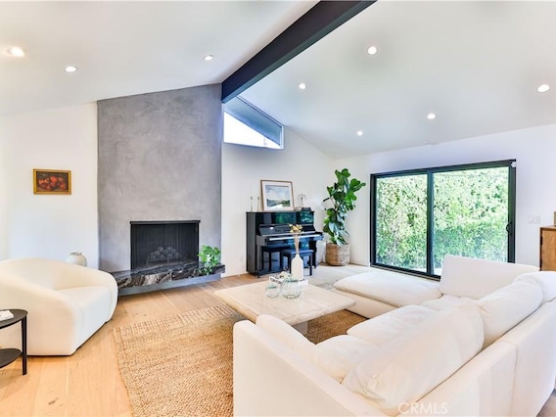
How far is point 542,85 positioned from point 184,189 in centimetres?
499

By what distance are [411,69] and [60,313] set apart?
462cm

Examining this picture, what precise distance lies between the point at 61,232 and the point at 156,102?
2402 mm

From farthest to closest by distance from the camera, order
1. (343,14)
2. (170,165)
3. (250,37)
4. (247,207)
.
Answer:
(247,207) → (170,165) → (250,37) → (343,14)

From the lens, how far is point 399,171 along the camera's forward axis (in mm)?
5664

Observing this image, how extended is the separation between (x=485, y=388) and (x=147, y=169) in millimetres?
4588

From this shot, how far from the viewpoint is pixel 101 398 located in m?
1.94

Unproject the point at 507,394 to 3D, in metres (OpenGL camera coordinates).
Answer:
(1.05, -0.86, -1.36)

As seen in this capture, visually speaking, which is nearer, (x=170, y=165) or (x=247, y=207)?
(x=170, y=165)

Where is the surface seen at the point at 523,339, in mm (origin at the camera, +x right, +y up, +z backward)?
(1186, -634, -1436)

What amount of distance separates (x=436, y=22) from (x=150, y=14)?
2.75m

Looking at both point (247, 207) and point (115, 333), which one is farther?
point (247, 207)

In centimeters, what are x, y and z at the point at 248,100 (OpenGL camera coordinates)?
(-60, 212, -554)

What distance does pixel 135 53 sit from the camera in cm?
286

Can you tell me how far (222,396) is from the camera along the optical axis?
1.96 meters

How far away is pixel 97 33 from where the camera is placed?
7.55 ft

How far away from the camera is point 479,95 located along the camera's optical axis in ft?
12.5

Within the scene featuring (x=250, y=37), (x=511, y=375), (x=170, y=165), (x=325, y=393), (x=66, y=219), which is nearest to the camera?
(x=325, y=393)

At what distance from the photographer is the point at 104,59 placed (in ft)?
9.14

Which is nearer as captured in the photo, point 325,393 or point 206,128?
point 325,393

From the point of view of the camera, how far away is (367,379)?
995 mm

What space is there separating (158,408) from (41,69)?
3.11 meters

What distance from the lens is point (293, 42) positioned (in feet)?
10.4
